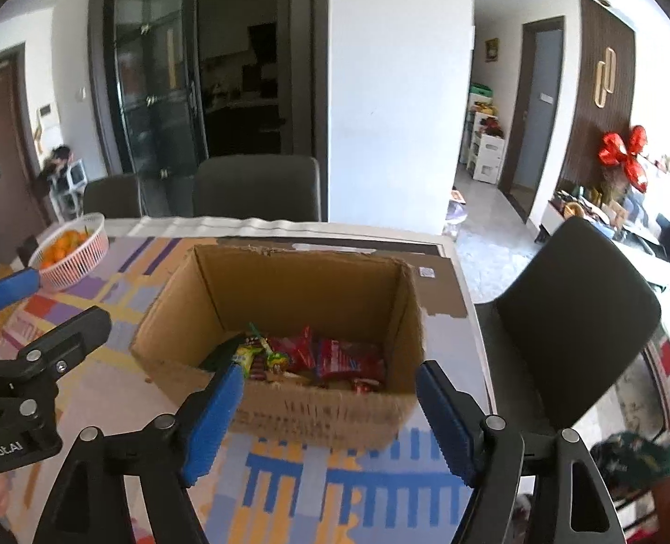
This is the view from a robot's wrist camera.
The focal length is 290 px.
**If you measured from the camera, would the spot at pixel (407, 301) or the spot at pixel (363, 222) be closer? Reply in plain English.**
Pretty sure it's the spot at pixel (407, 301).

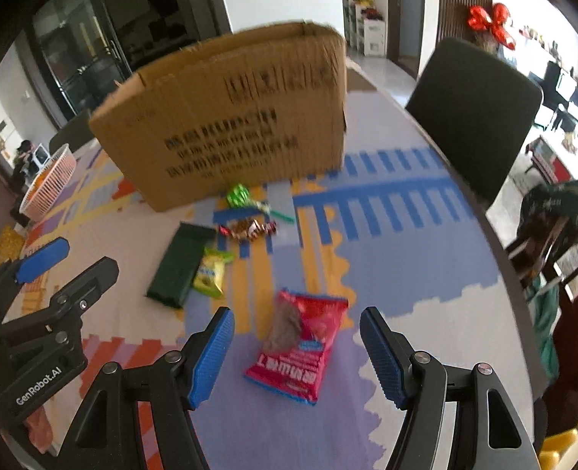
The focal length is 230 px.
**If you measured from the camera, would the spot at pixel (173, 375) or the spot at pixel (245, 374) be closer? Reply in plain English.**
Pretty sure it's the spot at pixel (173, 375).

